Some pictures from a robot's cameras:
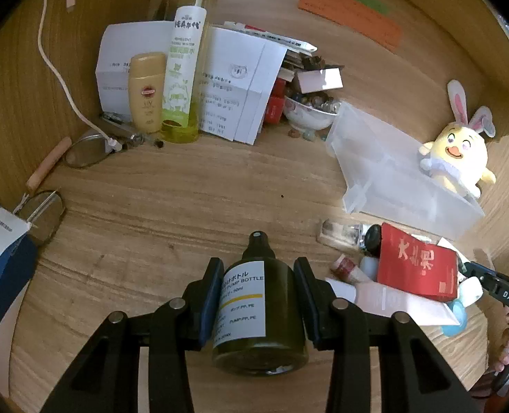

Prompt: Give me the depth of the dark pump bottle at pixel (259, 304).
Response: 78 millimetres

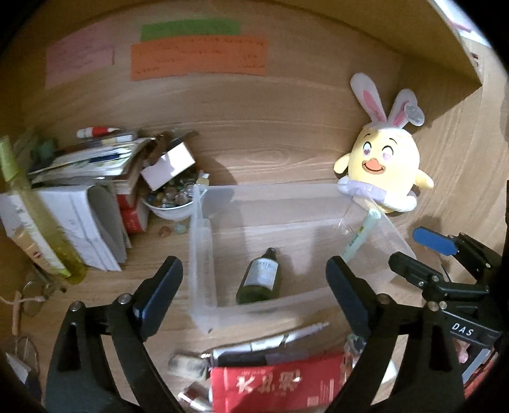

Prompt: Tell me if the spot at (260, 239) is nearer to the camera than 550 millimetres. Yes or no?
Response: yes

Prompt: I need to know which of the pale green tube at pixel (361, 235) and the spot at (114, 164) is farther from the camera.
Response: the pale green tube at pixel (361, 235)

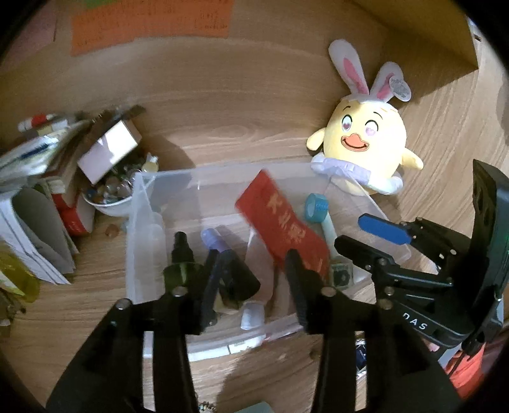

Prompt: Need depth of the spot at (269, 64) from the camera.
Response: 232 millimetres

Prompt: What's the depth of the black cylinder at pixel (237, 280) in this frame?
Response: 159 millimetres

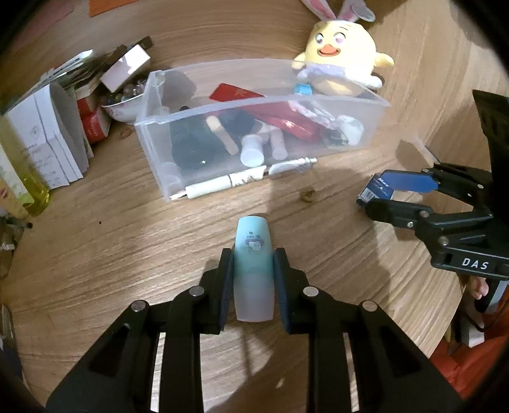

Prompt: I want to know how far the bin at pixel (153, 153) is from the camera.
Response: 118 millimetres

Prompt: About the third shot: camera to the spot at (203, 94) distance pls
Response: 232 millimetres

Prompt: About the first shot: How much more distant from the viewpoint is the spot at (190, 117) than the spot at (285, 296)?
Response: 150 millimetres

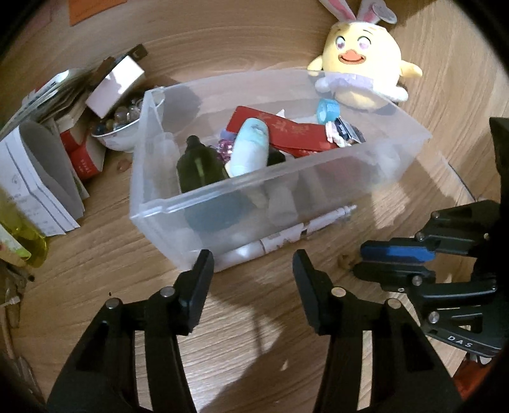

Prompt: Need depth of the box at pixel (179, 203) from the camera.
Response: 74 millimetres

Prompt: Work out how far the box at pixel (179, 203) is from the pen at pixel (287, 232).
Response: 88 millimetres

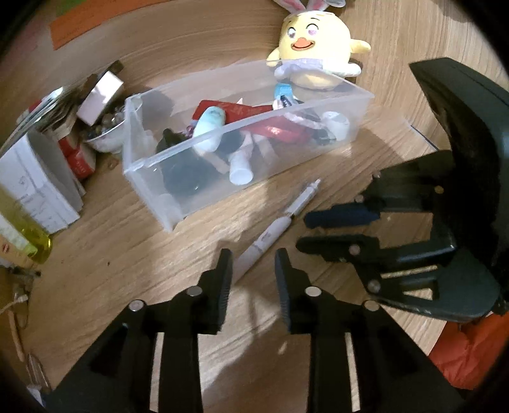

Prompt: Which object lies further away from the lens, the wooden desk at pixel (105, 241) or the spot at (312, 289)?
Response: the wooden desk at pixel (105, 241)

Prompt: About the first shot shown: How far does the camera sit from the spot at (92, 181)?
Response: 173 millimetres

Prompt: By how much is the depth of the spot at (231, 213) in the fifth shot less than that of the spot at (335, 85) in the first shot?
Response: 199 millimetres

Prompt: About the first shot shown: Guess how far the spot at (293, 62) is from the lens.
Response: 256 millimetres

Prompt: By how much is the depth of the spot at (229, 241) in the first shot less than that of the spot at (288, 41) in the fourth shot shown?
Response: 143 millimetres

